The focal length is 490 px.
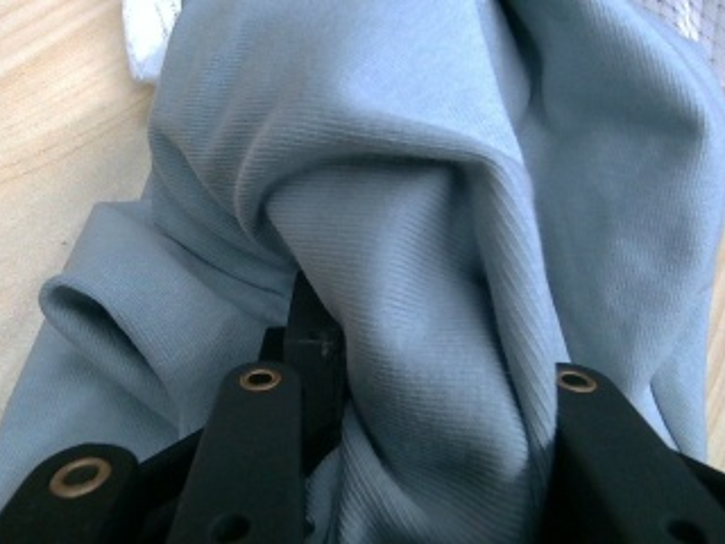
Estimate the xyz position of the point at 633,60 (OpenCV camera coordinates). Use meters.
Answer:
(0.046, -0.036, 0.085)

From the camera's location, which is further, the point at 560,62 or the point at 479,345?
the point at 560,62

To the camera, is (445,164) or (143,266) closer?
(445,164)

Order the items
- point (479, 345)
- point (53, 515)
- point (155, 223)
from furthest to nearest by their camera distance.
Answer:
point (155, 223) > point (479, 345) > point (53, 515)

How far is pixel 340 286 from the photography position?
77mm

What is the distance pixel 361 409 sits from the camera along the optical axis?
0.077m

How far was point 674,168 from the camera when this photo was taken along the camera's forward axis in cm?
8.7

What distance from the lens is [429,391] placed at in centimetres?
6.9

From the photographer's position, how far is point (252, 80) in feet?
0.276

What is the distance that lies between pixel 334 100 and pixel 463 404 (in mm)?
47

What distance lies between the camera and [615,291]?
9.0 cm

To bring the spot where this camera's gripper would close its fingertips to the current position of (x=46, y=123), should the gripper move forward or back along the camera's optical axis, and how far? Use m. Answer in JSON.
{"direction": "forward", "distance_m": 0.021}

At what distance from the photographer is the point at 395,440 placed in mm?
73

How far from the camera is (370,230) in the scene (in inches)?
2.94

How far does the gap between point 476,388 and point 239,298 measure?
59 mm

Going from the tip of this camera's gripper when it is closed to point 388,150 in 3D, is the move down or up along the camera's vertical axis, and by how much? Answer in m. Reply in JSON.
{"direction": "up", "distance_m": 0.025}

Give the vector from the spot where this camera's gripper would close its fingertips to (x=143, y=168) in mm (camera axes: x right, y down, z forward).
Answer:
(-68, -37, 26)

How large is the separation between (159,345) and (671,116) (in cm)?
10.0

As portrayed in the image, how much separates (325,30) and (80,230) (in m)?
0.090

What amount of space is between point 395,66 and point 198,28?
0.146ft

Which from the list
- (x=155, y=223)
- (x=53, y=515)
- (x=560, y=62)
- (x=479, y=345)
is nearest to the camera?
(x=53, y=515)

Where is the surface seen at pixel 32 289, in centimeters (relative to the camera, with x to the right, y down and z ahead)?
(-8.3, 0.4, 12.0)

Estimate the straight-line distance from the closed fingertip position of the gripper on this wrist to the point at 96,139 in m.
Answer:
0.097

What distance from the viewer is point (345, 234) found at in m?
0.077

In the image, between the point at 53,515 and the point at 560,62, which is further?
the point at 560,62

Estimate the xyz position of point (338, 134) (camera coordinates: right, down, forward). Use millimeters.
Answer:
(-4, -20, 73)

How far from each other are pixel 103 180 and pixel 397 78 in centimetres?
9.9
